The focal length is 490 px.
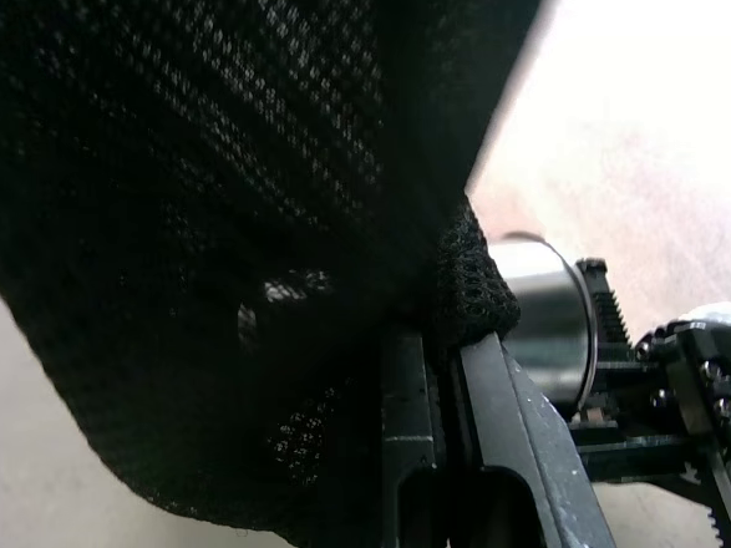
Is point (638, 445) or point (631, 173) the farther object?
point (631, 173)

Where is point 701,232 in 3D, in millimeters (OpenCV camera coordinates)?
(207, -26, 295)

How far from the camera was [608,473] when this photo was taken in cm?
12.7

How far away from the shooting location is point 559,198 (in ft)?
0.832

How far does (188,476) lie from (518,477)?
0.065 metres

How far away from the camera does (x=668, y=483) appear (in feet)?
0.440

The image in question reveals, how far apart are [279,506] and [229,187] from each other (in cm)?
6.2

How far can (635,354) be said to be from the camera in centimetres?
15.8

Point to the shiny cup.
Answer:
[546, 314]

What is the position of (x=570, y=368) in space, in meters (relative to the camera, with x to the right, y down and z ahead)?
(0.058, 0.027, 0.137)

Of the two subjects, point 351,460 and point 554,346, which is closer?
point 351,460

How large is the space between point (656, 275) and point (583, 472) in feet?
0.815

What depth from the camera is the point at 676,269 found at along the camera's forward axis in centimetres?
27.5

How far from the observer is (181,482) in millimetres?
93

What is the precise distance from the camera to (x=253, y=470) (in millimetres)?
92

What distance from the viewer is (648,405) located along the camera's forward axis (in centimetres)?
14.9

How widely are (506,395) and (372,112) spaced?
4.2 centimetres

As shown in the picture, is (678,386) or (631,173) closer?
(678,386)
